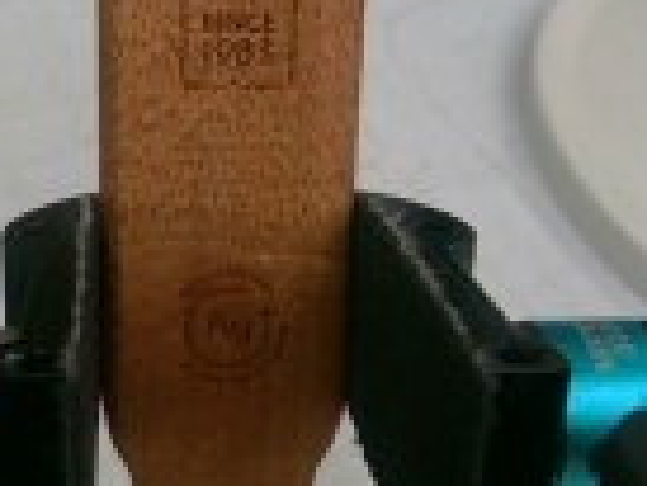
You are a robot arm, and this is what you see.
**Question:** Need depth of the spot at pixel (427, 337) from the camera. [centimetres]
**Answer:** 8.2 cm.

**Question:** From where the camera stands, is the spot at pixel (578, 172) or the spatula at (224, 35) closer?
**Answer:** The spatula at (224, 35).

**Question:** I'd like the distance from the camera to the spot at pixel (351, 209). [centimetres]
**Answer:** 9.5 cm.

**Question:** How long would a straight line from the spatula at (224, 35) to the spot at pixel (427, 337) be? [centimetres]
**Answer:** 3.2 cm.

**Question:** Where along the depth axis is the spot at pixel (276, 224), counting from the camera? [centimetres]
**Answer:** 9.3 cm.

